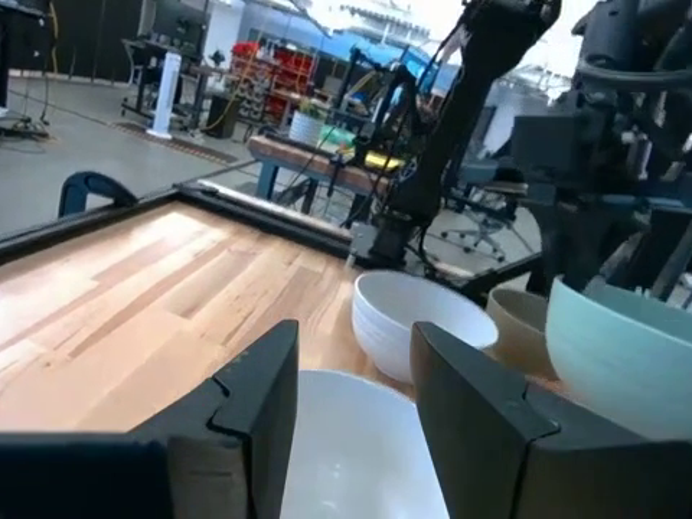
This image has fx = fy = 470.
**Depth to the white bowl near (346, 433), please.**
31.0 centimetres

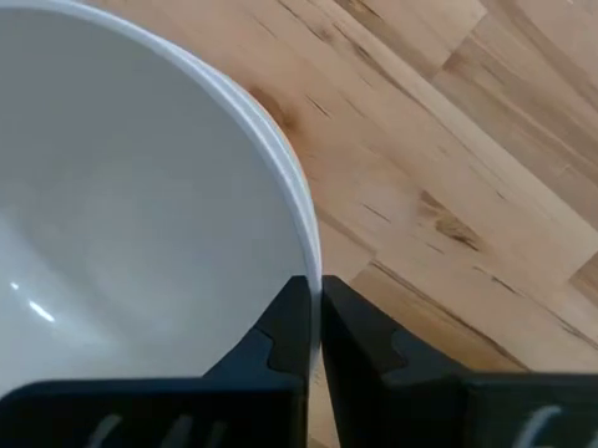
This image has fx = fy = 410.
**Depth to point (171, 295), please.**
14.6 centimetres

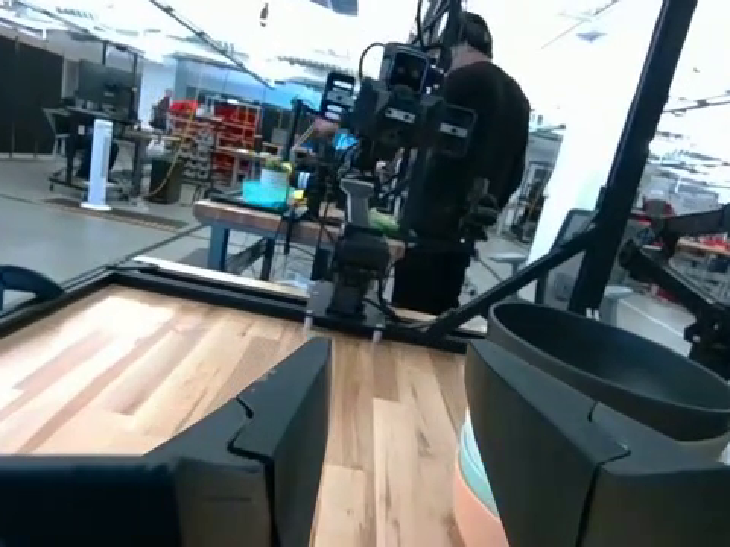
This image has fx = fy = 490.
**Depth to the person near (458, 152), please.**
61.3 centimetres

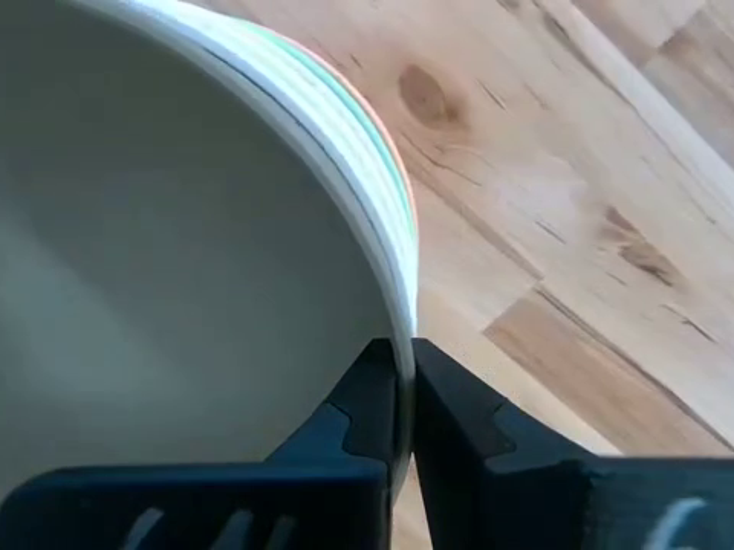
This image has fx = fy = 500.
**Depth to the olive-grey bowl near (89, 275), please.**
14.0 centimetres

